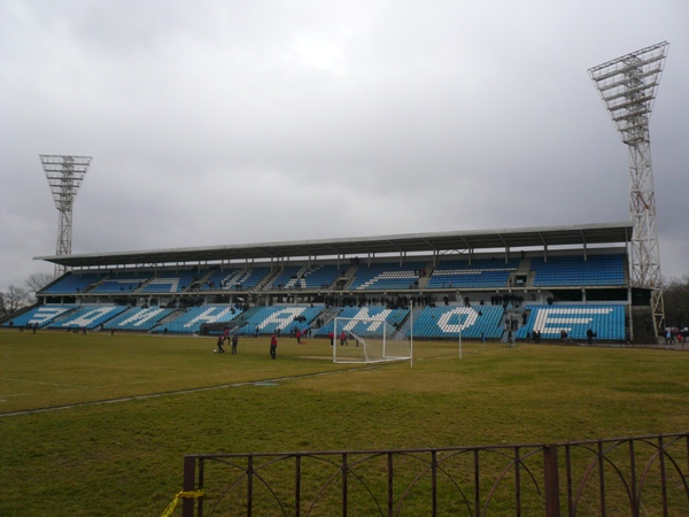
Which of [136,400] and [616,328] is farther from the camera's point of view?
[616,328]

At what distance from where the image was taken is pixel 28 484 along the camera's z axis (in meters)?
7.35

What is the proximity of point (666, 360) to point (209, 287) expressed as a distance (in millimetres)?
63339

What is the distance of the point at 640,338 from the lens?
157ft

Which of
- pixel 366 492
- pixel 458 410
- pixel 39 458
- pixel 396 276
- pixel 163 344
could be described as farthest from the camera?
pixel 396 276

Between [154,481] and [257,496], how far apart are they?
1697 millimetres

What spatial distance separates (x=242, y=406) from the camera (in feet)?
44.2

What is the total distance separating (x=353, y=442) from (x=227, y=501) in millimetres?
3230

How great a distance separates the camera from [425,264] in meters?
68.2

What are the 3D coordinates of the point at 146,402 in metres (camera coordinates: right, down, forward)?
(-5.67, 4.12, 14.09)

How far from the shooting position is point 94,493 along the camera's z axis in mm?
7066

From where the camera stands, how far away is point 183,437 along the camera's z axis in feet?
33.0

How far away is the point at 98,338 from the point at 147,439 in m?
49.1

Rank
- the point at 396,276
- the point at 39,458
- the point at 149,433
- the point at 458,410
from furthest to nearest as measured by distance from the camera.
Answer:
1. the point at 396,276
2. the point at 458,410
3. the point at 149,433
4. the point at 39,458

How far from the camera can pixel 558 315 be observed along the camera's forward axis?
51312mm

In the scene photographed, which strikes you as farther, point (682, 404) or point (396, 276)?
point (396, 276)

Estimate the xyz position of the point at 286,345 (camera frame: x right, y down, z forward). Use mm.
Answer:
(-5160, 7714, 43812)

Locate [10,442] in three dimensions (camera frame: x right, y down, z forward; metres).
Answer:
(-6.53, 3.61, 9.64)

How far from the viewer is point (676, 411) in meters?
12.3

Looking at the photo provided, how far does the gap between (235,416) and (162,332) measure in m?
60.0

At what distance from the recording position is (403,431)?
1053 centimetres

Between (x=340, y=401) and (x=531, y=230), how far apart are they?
46.6 meters

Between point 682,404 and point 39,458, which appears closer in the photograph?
point 39,458
